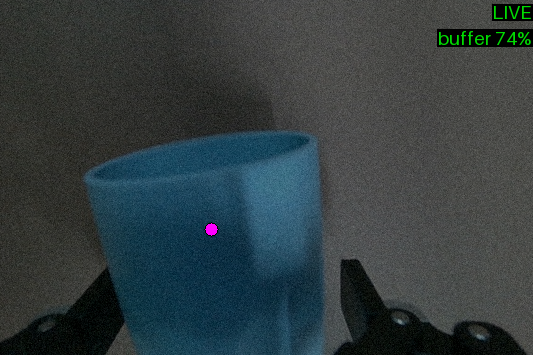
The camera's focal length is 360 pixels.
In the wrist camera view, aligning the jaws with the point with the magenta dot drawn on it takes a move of 0.00 m left and 0.04 m up.
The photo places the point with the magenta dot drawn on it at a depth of 0.10 m.
